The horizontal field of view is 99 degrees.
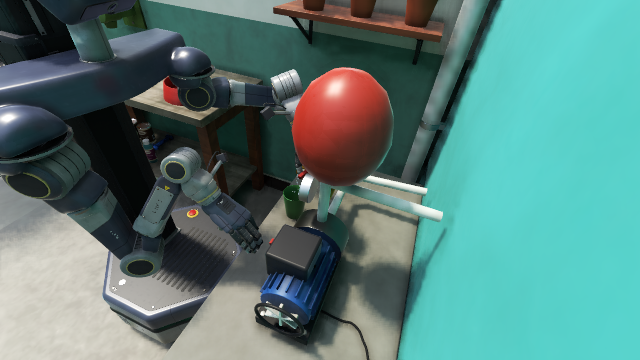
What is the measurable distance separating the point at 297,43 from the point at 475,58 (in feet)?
2.242

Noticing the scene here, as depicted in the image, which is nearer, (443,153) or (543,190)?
(543,190)

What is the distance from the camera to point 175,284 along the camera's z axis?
3.291 feet

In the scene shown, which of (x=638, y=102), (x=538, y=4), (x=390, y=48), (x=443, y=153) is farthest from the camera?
(x=390, y=48)

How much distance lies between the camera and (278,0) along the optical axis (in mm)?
1094

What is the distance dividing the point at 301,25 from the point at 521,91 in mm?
826

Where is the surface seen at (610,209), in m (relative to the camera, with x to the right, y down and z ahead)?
(0.198, 0.020, 0.189)

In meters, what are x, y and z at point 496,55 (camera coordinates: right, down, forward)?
(0.407, -0.287, 0.636)

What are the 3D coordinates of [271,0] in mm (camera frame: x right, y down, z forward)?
(-194, -718, 1104)

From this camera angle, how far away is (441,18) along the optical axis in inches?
36.85

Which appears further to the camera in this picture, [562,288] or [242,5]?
[242,5]

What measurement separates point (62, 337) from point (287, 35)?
4.898ft

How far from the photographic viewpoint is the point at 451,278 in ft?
1.516

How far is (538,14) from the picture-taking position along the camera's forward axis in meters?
0.447

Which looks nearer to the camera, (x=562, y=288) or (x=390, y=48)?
(x=562, y=288)

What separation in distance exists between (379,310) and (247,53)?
119.1 cm

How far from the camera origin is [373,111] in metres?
0.452

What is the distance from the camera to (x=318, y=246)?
642mm

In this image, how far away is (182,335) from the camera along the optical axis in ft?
2.156

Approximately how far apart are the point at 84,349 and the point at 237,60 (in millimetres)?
1340

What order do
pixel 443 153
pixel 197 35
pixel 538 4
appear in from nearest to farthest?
pixel 538 4 → pixel 443 153 → pixel 197 35

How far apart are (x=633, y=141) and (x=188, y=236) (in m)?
1.267

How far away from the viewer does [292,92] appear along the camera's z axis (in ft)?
2.234
